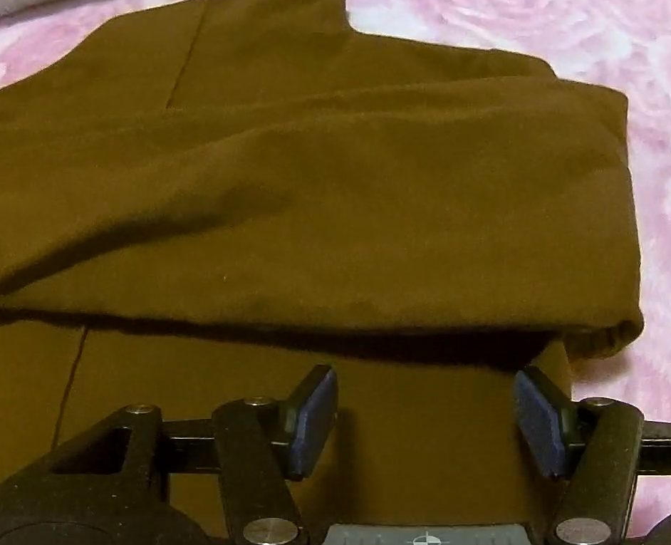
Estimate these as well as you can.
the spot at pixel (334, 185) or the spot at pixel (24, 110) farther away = spot at pixel (24, 110)
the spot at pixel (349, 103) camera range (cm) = 19.4
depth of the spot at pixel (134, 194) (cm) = 18.0
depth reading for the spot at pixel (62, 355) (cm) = 16.9
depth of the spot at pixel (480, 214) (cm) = 16.3
